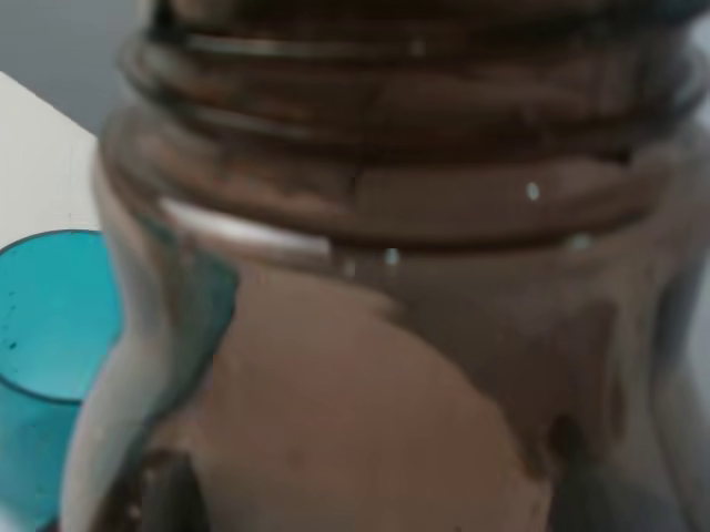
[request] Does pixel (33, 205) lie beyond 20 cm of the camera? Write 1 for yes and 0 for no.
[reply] 1
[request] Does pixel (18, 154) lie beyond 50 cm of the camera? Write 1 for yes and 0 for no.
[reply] 0
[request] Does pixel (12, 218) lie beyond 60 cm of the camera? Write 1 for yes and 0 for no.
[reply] 0
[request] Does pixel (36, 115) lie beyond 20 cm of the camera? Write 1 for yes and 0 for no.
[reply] 1
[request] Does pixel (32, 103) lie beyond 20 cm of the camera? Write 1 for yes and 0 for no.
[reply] 1
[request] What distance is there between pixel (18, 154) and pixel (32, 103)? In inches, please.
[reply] 1.6 in.
